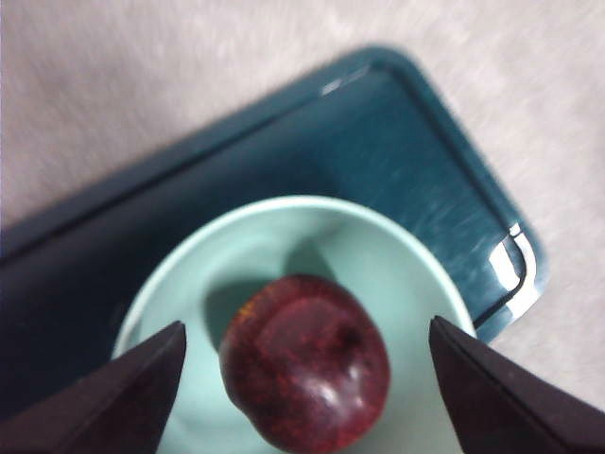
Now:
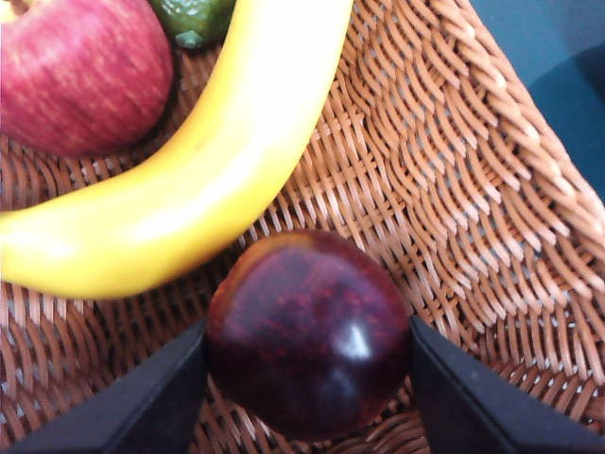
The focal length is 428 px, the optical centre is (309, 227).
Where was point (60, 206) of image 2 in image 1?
out of view
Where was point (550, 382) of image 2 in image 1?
out of view
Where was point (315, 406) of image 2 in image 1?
moved
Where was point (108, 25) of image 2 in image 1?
out of view
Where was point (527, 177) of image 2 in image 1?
out of view
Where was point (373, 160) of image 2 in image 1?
out of view
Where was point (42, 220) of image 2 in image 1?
out of view
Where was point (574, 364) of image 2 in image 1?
out of view
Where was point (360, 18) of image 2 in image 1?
out of view
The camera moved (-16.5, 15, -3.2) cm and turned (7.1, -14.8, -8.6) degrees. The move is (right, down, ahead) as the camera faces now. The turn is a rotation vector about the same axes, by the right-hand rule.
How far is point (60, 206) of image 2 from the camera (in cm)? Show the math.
Match in image 1: out of view, so can't triangulate
Depth ≈ 12.5 cm
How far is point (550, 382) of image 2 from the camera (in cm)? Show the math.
Match in image 1: out of view, so can't triangulate
Depth ≈ 13.7 cm
